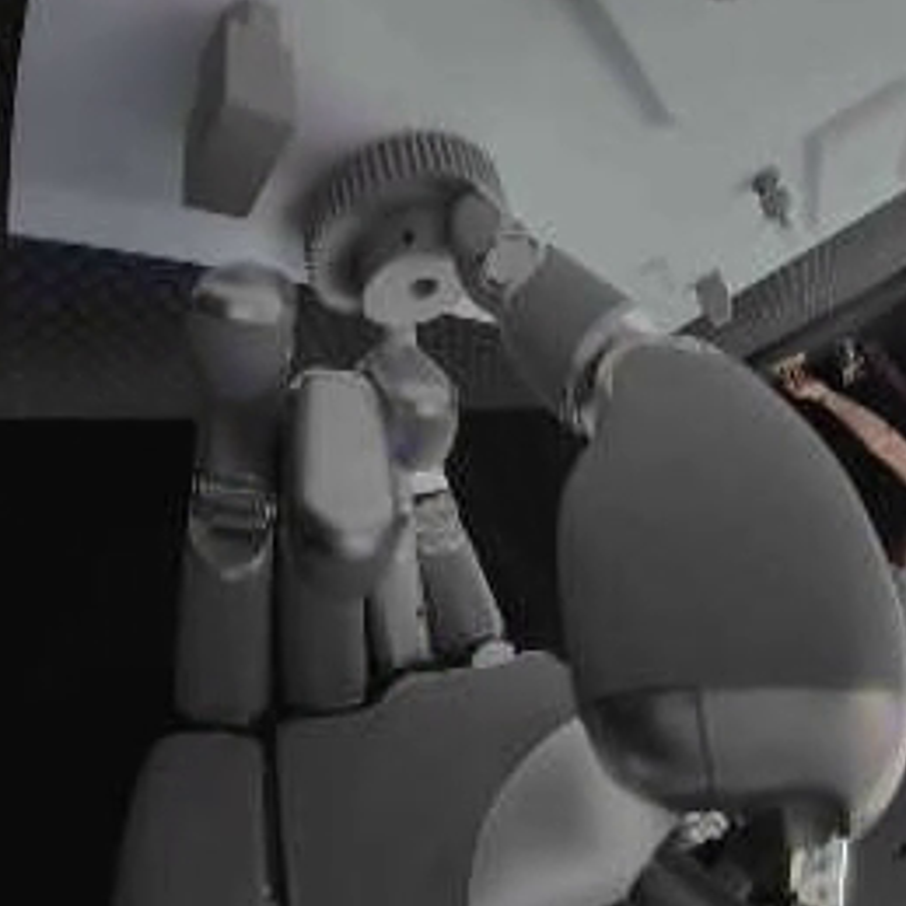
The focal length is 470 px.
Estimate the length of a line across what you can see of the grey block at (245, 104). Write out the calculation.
Physical span ~ 3.2 cm
Edges: (222, 215), (267, 3)
Apparent span = sqrt((267 - 222)**2 + (215 - 3)**2) = 217 px
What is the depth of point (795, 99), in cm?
14.1
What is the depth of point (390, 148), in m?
0.11
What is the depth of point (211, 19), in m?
0.07
